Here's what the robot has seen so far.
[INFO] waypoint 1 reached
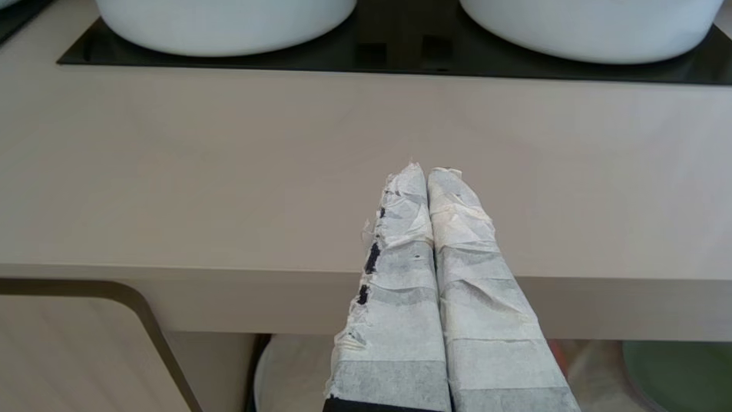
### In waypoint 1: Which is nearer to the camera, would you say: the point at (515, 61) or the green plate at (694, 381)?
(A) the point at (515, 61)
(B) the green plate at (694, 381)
A

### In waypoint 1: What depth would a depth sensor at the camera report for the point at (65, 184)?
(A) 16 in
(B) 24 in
A

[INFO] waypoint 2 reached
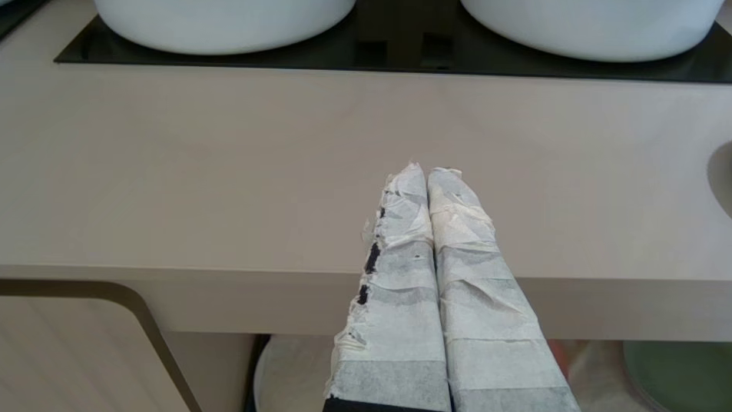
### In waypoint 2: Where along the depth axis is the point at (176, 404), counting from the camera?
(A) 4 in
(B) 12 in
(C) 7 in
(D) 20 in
D

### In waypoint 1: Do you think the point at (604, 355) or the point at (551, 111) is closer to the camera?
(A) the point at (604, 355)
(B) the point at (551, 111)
B

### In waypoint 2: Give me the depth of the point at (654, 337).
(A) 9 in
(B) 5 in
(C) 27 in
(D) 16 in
D

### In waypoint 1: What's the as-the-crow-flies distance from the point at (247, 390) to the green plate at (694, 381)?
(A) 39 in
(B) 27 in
B

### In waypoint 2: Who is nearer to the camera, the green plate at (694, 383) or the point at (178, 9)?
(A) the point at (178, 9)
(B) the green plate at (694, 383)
A

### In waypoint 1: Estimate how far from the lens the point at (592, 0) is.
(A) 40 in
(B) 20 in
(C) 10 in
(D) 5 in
B

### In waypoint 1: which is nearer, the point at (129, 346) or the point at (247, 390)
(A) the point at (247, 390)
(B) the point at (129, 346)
B

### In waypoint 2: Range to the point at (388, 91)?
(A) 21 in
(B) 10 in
A

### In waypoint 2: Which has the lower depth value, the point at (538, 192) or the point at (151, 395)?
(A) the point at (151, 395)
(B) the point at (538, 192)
B

